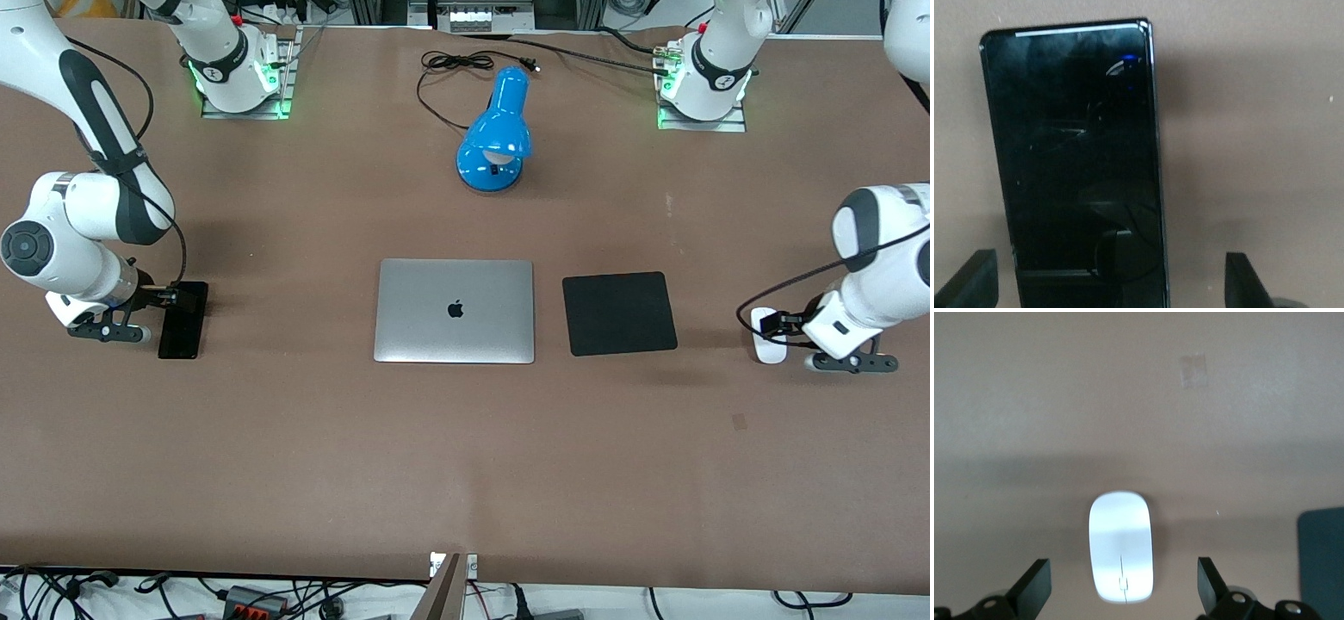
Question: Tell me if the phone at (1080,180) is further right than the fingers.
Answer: no

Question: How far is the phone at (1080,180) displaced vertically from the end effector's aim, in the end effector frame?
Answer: up by 3.5 cm

